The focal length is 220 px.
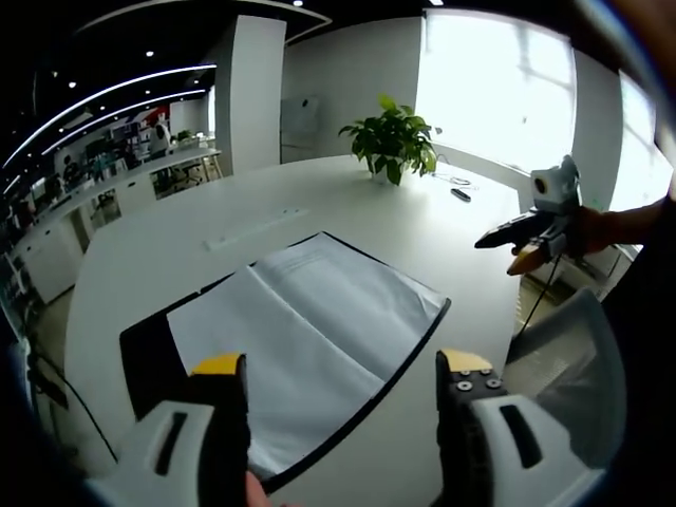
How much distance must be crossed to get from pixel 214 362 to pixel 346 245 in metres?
0.405

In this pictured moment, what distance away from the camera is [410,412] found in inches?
7.70

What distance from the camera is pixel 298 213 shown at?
59.4 cm

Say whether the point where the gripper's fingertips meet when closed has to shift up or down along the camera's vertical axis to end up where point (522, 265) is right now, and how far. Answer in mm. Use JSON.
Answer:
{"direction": "up", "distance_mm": 44}

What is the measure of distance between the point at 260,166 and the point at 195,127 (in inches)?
180.82

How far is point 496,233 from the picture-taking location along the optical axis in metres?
0.273

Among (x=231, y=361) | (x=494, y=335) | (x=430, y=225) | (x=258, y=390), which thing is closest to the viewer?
(x=231, y=361)

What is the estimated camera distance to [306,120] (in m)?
2.866

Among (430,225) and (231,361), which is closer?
(231,361)

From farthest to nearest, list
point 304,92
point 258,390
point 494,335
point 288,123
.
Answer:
1. point 288,123
2. point 304,92
3. point 494,335
4. point 258,390

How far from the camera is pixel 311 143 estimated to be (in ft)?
10.231

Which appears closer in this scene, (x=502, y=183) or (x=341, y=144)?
(x=502, y=183)

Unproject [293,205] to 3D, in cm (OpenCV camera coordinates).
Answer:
(-14.3, -14.3, 64.5)

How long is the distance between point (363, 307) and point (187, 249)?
0.412 metres

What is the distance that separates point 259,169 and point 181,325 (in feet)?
3.122

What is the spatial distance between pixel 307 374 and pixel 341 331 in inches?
2.96

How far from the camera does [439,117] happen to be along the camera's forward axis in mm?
1912

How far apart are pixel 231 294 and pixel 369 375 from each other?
0.242 m

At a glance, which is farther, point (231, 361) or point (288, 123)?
point (288, 123)

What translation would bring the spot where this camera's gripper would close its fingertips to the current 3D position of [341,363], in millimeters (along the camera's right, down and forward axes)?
(-3, 73, 127)

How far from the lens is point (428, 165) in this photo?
84.5cm

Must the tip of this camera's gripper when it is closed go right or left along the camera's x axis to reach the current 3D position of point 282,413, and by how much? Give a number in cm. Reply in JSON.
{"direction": "left", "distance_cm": 6.6}

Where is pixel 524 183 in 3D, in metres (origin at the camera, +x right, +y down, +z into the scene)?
(1.799, -0.689, 1.555)

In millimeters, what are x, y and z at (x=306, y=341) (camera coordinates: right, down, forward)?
(-44, 112, 266)

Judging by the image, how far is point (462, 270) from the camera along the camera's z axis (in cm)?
42.1

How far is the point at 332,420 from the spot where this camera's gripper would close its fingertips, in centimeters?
13.6

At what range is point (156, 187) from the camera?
9.882 feet
